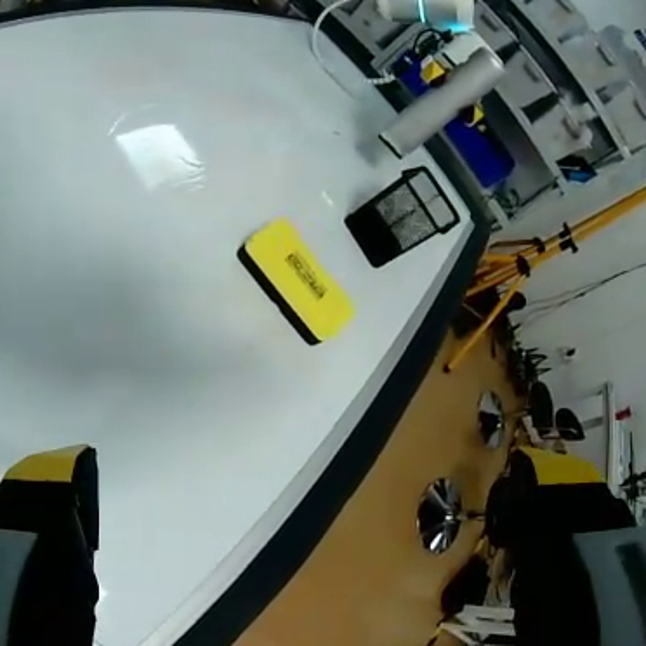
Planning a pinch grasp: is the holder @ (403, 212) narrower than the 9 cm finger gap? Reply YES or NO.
YES

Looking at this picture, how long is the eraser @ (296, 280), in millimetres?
About 112 mm, I think.

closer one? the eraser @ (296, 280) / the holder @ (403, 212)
The eraser is nearer the lens.

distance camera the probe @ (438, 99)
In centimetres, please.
Looks like 37 cm.

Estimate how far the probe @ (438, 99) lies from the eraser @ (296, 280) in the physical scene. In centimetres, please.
Around 29 cm, point to point.

